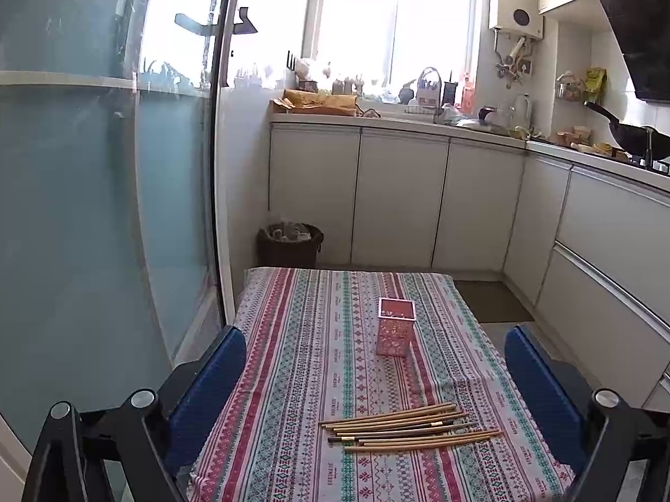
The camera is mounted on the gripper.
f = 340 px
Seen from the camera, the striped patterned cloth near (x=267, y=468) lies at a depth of 37.8 cm.
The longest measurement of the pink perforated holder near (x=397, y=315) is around 12.1 cm.
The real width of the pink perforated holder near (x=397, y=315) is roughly 6.9 cm.
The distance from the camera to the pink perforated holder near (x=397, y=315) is 69.8 cm.
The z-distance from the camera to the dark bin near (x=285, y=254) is 128.9 cm.
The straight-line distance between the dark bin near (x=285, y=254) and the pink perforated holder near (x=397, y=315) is 72.4 cm.
